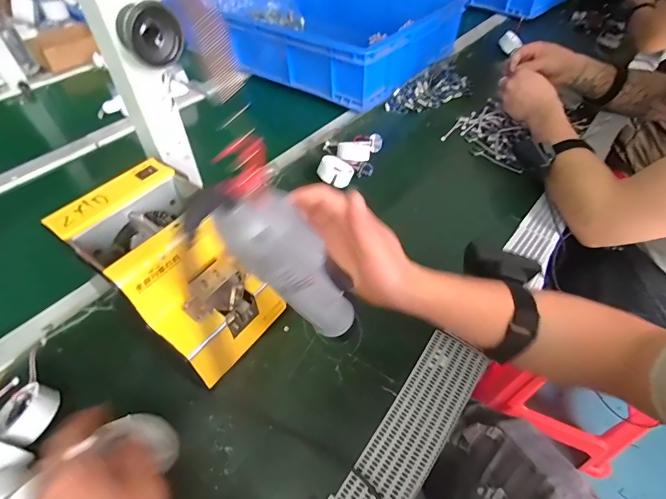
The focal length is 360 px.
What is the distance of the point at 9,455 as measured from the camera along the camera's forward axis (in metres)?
0.305

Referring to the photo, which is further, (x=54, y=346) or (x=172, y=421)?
(x=54, y=346)

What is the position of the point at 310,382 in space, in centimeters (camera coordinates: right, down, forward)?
(-2.3, 14.0, 38.2)

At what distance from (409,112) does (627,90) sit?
429 mm

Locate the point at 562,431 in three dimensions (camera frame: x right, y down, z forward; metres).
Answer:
(0.563, 0.447, 0.892)

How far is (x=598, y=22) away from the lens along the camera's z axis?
1062 mm

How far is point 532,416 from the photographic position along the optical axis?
0.905m

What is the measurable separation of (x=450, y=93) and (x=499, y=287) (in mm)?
589

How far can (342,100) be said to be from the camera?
744 mm

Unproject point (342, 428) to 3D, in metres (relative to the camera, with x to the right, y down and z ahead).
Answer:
(0.009, 0.172, 0.350)

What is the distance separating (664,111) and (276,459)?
0.948 m

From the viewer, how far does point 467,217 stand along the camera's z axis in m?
0.588

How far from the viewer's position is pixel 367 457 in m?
0.335

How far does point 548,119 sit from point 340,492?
62.4 centimetres

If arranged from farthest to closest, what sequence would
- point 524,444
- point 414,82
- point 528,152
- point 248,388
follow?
1. point 414,82
2. point 528,152
3. point 524,444
4. point 248,388

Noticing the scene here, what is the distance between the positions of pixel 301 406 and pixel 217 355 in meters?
0.103

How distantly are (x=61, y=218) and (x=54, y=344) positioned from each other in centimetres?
16.6

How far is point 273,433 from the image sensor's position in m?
0.351

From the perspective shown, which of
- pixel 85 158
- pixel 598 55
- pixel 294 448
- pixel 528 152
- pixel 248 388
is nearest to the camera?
pixel 294 448

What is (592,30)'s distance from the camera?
3.444 feet

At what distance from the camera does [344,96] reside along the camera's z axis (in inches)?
29.00

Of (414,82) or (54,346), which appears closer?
(54,346)

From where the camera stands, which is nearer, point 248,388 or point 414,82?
point 248,388
